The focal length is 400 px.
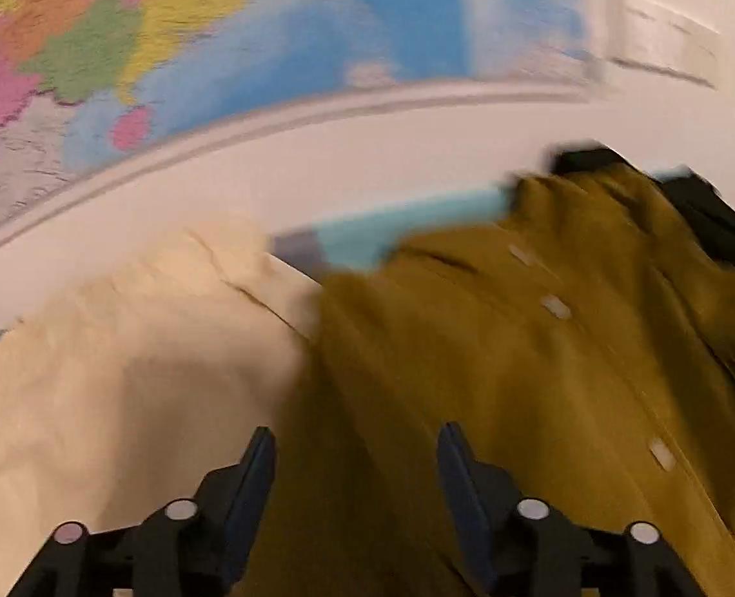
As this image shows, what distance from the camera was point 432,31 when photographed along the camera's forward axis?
1.073 feet

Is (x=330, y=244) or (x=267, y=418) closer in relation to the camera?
(x=267, y=418)

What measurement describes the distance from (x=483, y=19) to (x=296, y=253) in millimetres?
315

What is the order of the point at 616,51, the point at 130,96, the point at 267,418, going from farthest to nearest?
the point at 616,51, the point at 130,96, the point at 267,418

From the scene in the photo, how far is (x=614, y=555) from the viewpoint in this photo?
0.060 m

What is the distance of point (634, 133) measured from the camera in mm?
426

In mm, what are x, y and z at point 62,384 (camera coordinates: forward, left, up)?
(248, 250, -64)

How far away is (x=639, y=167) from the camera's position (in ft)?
1.513

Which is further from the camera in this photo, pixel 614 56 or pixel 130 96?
pixel 614 56

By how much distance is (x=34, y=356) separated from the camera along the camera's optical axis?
27.7 centimetres

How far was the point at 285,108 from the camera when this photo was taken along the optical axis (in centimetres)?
35.1

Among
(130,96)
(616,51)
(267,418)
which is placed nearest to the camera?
(267,418)

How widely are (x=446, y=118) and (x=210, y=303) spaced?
0.301 m

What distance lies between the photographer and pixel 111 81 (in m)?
0.285

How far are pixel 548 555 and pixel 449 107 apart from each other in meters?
0.413

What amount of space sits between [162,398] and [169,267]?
15.2 centimetres

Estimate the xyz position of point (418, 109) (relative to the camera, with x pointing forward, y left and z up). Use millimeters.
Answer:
(378, -53, 197)

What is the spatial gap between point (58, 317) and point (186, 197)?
0.612 feet

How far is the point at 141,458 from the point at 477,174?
0.433 m

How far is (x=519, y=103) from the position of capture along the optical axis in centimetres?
38.7

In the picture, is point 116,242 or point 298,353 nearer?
point 298,353

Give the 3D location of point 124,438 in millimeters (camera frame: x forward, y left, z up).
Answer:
(220, 166, -92)

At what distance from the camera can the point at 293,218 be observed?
0.422m
